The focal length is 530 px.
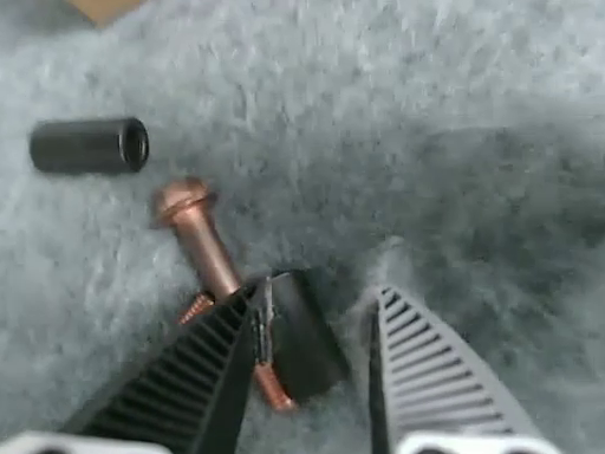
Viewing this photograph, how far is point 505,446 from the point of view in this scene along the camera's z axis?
7.8 cm

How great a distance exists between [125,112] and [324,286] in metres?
0.09

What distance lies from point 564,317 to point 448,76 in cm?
7.4

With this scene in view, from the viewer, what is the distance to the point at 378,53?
0.535 ft

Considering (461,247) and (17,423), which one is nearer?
(461,247)

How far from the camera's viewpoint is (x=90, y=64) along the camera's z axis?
184 mm

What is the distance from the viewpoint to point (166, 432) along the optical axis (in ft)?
0.28

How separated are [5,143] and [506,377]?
0.18 metres

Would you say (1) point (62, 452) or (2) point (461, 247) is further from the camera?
(2) point (461, 247)

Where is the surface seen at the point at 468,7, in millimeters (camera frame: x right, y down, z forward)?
(50, -66, 160)

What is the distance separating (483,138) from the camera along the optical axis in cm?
15.3

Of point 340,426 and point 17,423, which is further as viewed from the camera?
point 17,423

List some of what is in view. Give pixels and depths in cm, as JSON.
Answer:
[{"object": "loose sleeve", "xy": [91, 146], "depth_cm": 16.4}, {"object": "bolt", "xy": [200, 242], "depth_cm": 16.0}]

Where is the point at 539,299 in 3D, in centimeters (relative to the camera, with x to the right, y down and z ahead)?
(6.3, 1.9, 14.5)

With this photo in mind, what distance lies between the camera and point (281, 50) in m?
0.17

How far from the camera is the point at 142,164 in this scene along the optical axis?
17.3cm

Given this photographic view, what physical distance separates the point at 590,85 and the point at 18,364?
0.639ft

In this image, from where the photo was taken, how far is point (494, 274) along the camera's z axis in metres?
0.15
